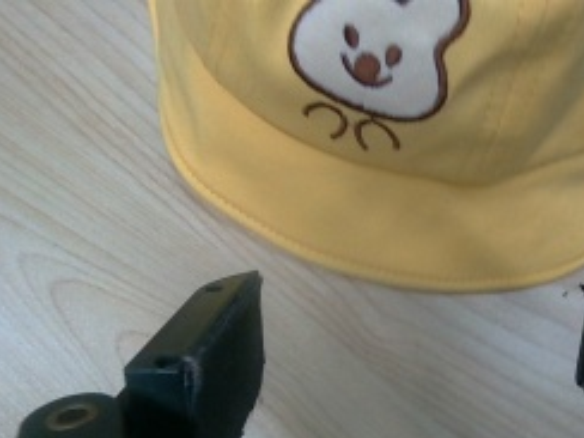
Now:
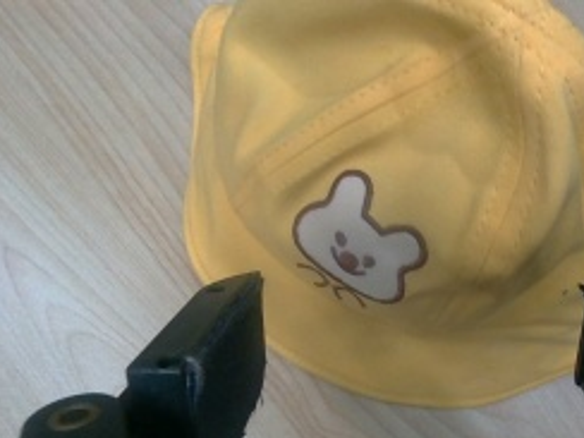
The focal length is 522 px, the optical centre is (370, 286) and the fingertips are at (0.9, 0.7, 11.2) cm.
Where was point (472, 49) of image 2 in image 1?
out of view
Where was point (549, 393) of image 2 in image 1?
out of view
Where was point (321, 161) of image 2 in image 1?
out of view
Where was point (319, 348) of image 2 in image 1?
[354, 239]
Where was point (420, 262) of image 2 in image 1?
[461, 23]
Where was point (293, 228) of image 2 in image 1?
[289, 49]
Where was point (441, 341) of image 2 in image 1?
[500, 194]
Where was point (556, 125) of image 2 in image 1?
out of view
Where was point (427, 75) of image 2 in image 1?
out of view
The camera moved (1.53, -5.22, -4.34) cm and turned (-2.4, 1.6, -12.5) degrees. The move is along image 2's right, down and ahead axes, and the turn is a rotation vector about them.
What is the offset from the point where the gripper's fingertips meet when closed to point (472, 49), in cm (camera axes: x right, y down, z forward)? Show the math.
Same point in image 1: out of view, so can't triangulate
Depth ≈ 13.4 cm
Right of the camera = (x - centre x) × depth / focal length = (472 - 370) × 13.4 / 522 = 2.6 cm
Down from the camera = (y - centre y) × depth / focal length = (49 - 286) × 13.4 / 522 = -6.1 cm
Offset = (right, down, depth) - fingertips = (2.6, -6.1, 13.4) - (0.9, 0.7, 11.2) = (1.7, -6.8, 2.2) cm
Between the fingers? no
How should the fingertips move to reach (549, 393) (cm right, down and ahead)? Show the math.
Same point in image 1: out of view, so can't triangulate
Depth ≈ 25.2 cm
Right of the camera = (x - centre x) × depth / focal length = (549 - 370) × 25.2 / 522 = 8.6 cm
Down from the camera = (y - centre y) × depth / focal length = (393 - 286) × 25.2 / 522 = 5.2 cm
Offset = (right, down, depth) - fingertips = (8.6, 5.2, 25.2) - (0.9, 0.7, 11.2) = (7.7, 4.5, 14.0) cm
Between the fingers? no
